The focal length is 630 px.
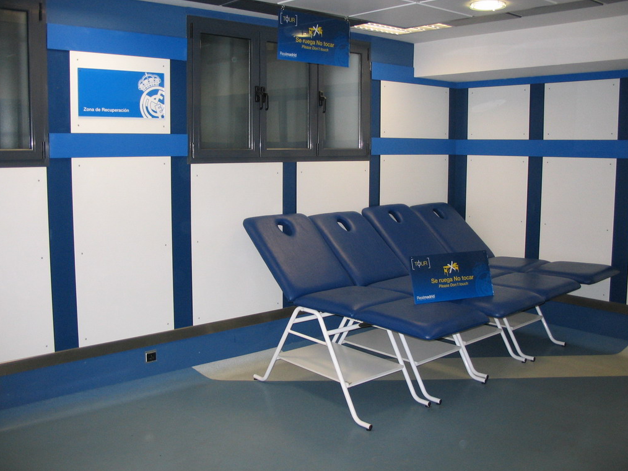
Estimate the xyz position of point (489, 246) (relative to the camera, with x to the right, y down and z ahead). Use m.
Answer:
(1.80, 0.12, 6.46)

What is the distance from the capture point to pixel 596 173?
5.60 metres

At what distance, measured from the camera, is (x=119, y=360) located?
14.4 feet

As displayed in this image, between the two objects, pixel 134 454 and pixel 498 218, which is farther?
pixel 498 218

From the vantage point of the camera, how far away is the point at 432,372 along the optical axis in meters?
4.72

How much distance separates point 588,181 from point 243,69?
321 centimetres

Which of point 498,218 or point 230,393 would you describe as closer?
point 230,393

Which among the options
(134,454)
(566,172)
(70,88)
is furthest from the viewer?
(566,172)

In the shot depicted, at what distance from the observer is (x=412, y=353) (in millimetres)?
4538

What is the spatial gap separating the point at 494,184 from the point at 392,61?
1.62 metres

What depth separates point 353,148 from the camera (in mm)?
5653

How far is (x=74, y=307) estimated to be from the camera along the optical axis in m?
4.16

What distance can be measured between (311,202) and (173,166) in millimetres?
1305

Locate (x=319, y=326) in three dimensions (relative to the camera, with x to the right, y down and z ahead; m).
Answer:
(0.05, 0.81, 5.58)

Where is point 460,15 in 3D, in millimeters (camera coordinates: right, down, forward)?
(1073, -1612, 4614)

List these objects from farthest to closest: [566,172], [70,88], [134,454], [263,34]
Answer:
[566,172] → [263,34] → [70,88] → [134,454]

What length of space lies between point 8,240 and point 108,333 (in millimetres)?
919

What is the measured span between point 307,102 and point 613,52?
7.93 ft

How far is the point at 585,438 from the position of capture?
11.9 ft

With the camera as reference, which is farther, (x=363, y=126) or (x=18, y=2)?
(x=363, y=126)

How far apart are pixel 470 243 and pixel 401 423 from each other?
2593mm

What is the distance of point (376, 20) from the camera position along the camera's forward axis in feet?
15.7

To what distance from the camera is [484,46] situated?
5582mm
